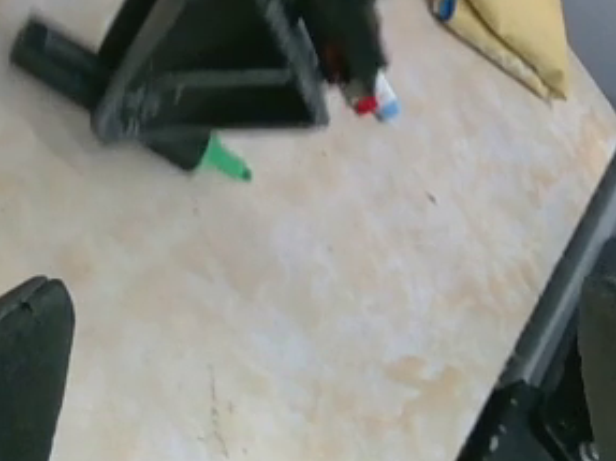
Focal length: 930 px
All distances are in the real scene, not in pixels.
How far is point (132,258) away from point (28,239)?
Measured in 3D, the distance from point (132,258) to point (28,239) is 1.6 inches.
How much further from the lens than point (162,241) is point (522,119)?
The depth gap between point (162,241) and the farther point (522,119) is 9.7 inches.
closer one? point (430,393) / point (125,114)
Between point (430,393) and point (125,114), the one more in the foreground is point (125,114).
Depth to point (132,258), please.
The depth of point (132,258) is 13.2 inches.
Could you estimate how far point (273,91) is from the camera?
The camera sees point (273,91) at a depth of 11.5 inches.
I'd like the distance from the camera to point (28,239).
The camera is separated from point (28,239) by 12.2 inches.
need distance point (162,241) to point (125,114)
A straight line from point (162,241) to point (125,114) would be 2.4 inches long.
